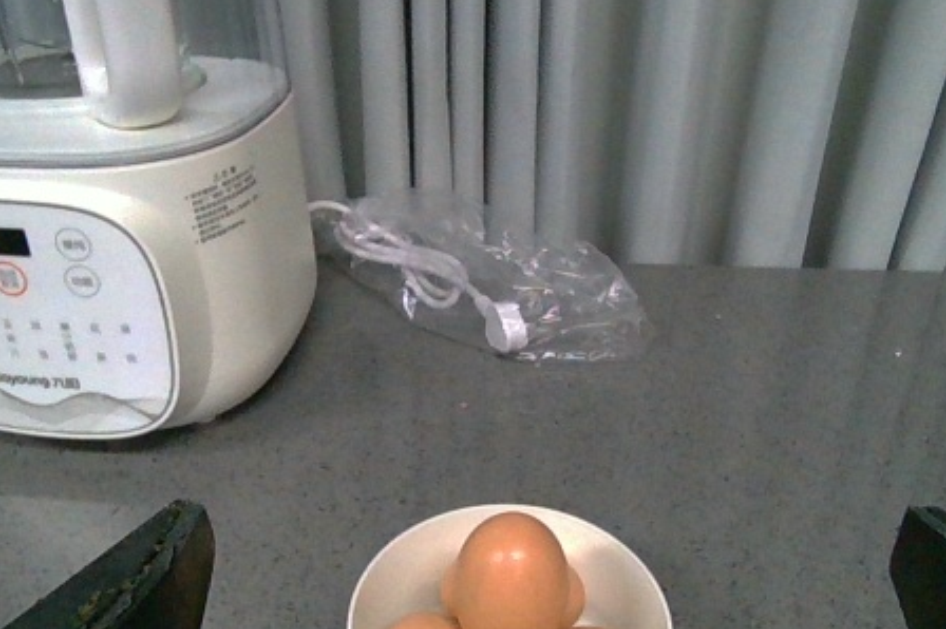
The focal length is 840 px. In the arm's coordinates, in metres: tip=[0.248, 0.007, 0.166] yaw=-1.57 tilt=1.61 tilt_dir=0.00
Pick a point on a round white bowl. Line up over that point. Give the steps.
Round white bowl: at (621, 570)
Going straight down, the gripper lands: below the image
Offset right in the image ~ 0.048 m
Offset up in the image ~ 0.177 m
Image right, in the arm's axes = (cos(yaw), sin(yaw)) = (cos(-1.57), sin(-1.57)) = (0.001, -1.000)
Image up, in the arm's axes = (-sin(yaw), cos(yaw)) = (1.000, 0.001)
Move = offset right * image right + offset up * image up = 0.048 * (0.001, -1.000) + 0.177 * (1.000, 0.001) = (0.177, -0.048) m
New position = tip + move = (0.248, 0.007) + (0.177, -0.048) = (0.425, -0.041) m
Length of the move = sqrt(0.177**2 + (-0.048)**2) = 0.183 m
Lined up to begin with (within 0.02 m)? 0.183 >= 0.02, so no
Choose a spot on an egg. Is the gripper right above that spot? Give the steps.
Egg: at (512, 583)
Going straight down, the gripper lands: below the image
Offset right in the image ~ 0.003 m
Offset up in the image ~ 0.141 m
Image right, in the arm's axes = (cos(yaw), sin(yaw)) = (cos(-1.57), sin(-1.57)) = (0.001, -1.000)
Image up, in the arm's axes = (-sin(yaw), cos(yaw)) = (1.000, 0.001)
Move = offset right * image right + offset up * image up = 0.003 * (0.001, -1.000) + 0.141 * (1.000, 0.001) = (0.141, -0.003) m
New position = tip + move = (0.248, 0.007) + (0.141, -0.003) = (0.389, 0.004) m
Length of the move = sqrt(0.141**2 + (-0.003)**2) = 0.141 m
Lined up (within 0.02 m)? 0.141 >= 0.02, so no
